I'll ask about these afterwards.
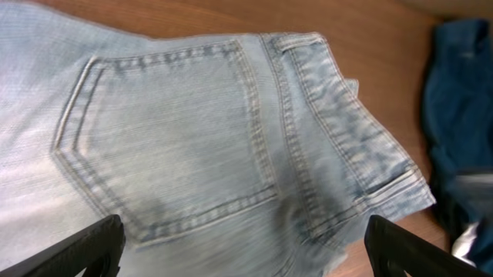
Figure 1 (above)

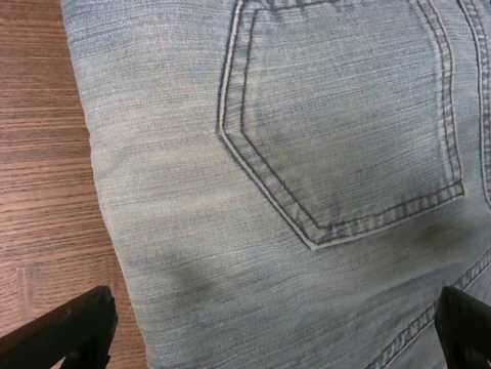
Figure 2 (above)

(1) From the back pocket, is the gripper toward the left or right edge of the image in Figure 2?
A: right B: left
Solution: B: left
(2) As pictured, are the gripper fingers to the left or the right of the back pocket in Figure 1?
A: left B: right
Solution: B: right
